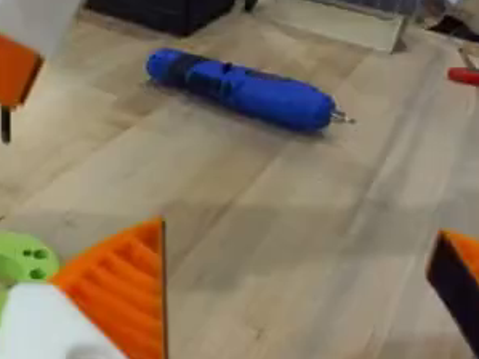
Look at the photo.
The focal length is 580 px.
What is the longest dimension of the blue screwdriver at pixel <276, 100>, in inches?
8.6 inches
